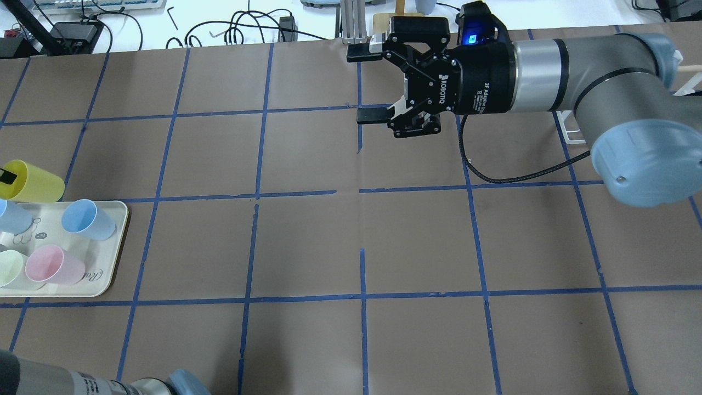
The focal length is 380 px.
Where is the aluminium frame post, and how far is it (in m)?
(353, 12), 0.973 m
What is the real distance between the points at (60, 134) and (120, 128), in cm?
16.2
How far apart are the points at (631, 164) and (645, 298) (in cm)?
61.1
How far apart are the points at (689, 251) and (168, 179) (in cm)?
115.7
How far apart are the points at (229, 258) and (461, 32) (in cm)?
63.9
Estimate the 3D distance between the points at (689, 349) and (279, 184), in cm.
88.1
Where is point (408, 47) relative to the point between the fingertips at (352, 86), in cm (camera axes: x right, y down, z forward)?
5.8, -3.1, -3.8
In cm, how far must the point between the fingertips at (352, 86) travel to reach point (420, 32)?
10.4
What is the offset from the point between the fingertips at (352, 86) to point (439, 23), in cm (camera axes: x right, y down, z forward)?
8.5, -4.3, -6.5
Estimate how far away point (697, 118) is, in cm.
31.1
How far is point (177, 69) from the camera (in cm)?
106.9
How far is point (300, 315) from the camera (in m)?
0.776
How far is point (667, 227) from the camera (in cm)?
81.0
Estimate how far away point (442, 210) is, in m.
0.859
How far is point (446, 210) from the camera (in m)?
0.858
